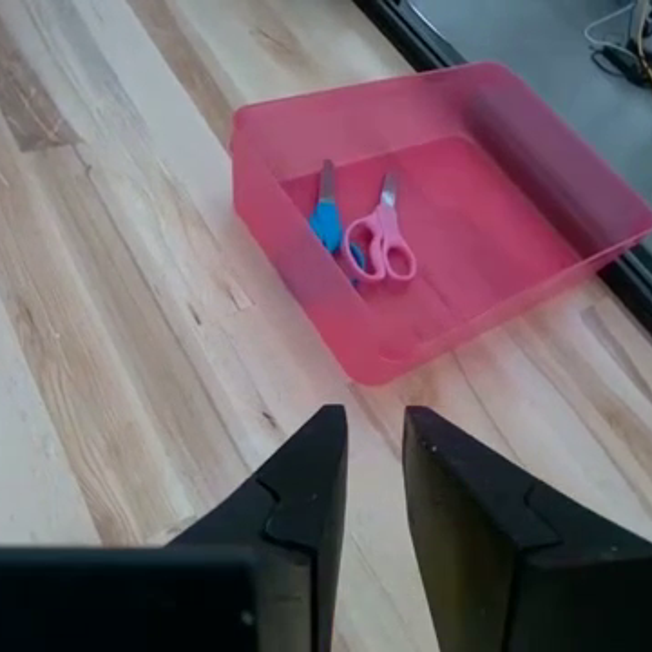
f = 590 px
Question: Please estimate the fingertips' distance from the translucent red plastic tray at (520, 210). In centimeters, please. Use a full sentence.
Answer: The separation between the fingertips and the translucent red plastic tray at (520, 210) measures 42.1 centimeters.

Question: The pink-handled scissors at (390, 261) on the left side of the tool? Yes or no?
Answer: no

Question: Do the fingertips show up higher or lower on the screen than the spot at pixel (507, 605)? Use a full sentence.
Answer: The fingertips are higher in the image.

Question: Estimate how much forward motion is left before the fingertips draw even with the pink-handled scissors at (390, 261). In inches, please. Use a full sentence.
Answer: The gripper's remaining advance to be level with the pink-handled scissors at (390, 261) is 12.1 inches.

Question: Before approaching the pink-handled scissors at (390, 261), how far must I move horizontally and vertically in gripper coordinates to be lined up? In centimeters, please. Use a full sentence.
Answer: The gripper should go 3.7 centimeters to the right and 4.5 centimeters down.

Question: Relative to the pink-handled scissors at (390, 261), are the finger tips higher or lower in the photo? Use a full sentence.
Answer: The finger tips are lower in the photo.

